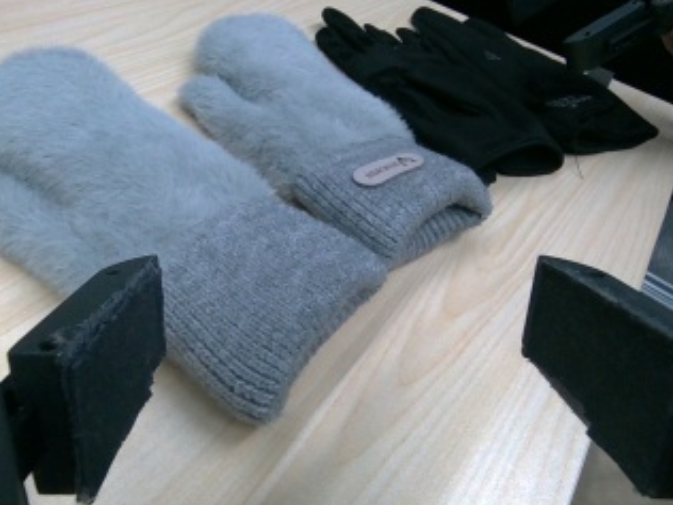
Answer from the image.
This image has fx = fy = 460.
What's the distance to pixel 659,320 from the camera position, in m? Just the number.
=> 0.071
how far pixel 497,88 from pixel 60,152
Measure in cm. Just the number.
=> 27.7
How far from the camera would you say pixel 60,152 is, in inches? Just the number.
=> 7.4
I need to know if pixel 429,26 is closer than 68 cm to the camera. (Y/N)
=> Y
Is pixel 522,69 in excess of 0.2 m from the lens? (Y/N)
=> Y
